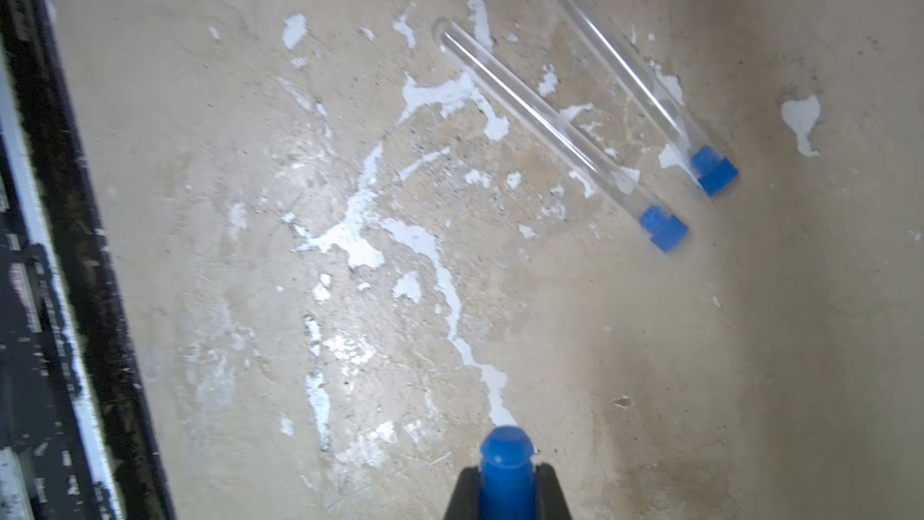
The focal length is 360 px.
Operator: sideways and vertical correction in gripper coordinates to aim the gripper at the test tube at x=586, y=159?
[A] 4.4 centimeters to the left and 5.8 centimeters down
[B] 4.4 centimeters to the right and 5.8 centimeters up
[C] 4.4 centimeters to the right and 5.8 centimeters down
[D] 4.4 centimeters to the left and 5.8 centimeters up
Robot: B
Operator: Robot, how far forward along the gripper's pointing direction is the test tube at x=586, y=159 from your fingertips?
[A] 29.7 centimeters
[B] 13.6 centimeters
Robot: B
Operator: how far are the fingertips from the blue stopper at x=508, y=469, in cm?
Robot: 1.5 centimeters
